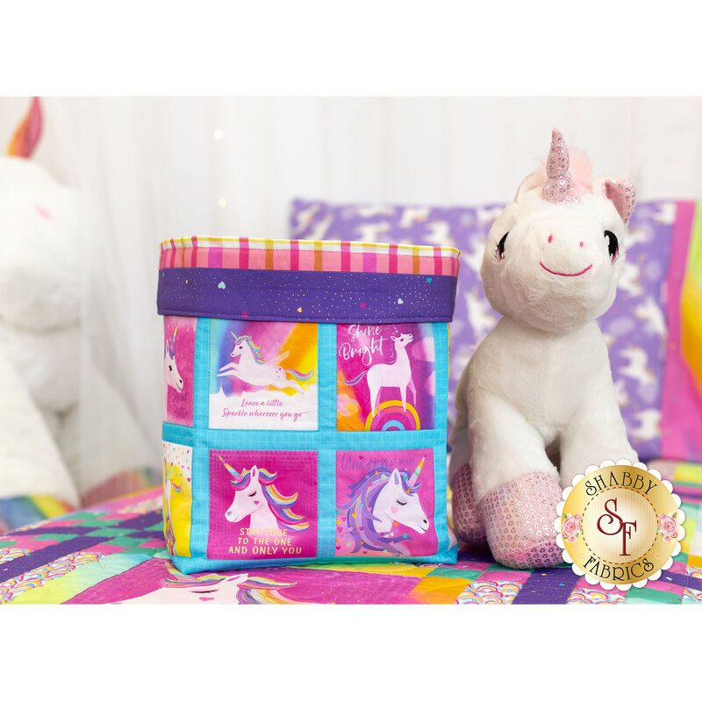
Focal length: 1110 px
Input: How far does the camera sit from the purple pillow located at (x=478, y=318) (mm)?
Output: Roughly 1098 mm from the viewpoint.
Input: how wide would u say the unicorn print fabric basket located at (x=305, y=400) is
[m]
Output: About 0.228 m.
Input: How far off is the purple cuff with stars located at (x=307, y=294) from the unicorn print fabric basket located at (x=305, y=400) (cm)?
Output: About 7.6 cm apart.
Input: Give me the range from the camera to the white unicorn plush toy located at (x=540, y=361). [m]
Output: 0.827 m or so.
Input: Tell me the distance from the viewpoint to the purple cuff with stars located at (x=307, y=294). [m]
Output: About 0.793 m from the camera.
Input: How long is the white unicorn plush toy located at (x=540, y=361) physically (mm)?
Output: Estimated 309 mm.
